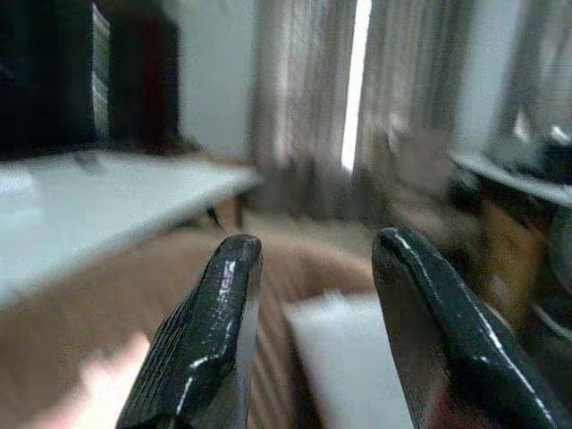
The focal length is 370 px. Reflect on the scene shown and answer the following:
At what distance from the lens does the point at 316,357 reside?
1.781ft

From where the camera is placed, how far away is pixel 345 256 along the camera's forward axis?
0.731 m

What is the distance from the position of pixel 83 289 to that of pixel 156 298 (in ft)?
0.299

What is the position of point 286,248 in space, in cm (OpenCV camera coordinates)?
(-0.4, 6.6, 69.7)

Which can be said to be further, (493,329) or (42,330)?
(42,330)

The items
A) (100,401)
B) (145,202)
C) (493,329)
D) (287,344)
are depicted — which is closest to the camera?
(493,329)

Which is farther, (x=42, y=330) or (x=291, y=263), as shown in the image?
(x=291, y=263)

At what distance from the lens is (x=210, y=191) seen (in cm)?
100.3

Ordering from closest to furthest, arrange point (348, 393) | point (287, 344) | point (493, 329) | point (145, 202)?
point (493, 329) < point (348, 393) < point (287, 344) < point (145, 202)

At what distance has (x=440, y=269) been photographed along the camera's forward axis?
0.240 feet

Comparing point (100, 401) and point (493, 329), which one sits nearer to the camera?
point (493, 329)

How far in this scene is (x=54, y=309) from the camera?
0.427 metres

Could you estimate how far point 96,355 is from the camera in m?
0.408

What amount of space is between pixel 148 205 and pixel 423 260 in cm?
86.6

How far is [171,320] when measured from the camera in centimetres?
6.8

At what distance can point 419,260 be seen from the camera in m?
0.077

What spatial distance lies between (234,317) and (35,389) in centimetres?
40.5

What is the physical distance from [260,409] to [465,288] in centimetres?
56.8

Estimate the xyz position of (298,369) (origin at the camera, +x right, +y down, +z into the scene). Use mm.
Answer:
(16, 264, 618)

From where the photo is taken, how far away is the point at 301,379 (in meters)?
0.620

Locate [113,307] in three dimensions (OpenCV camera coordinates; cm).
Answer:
(-22.2, 11.7, 45.9)
